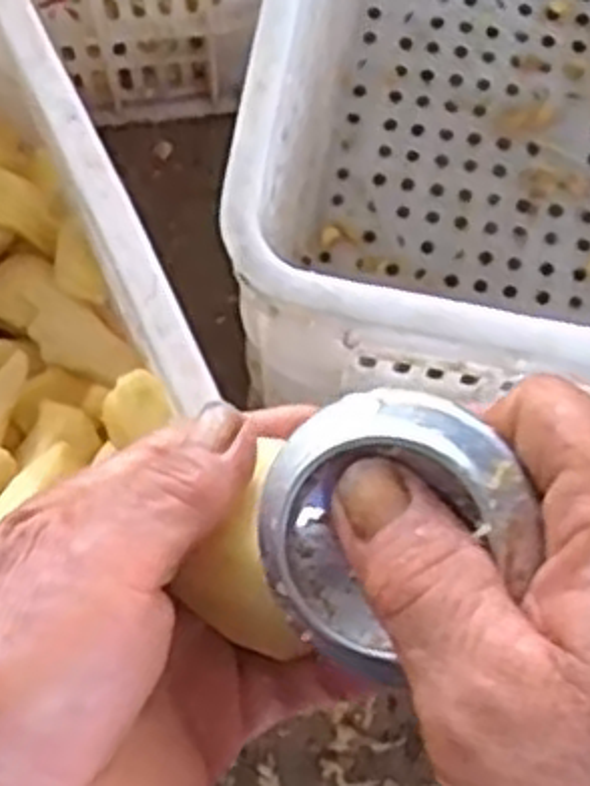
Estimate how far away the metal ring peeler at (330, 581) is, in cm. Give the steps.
Opposite edges: (283, 610), (500, 436)
Actual size ≈ 6.1 cm
Size in the image = √((500 − 283)² + (610 − 436)²) = 278 px
Focal length ≈ 1160 px
Distance from the camera = focal length × actual size / size in the image = 1160 × 6.1 / 278 = 25.5 cm
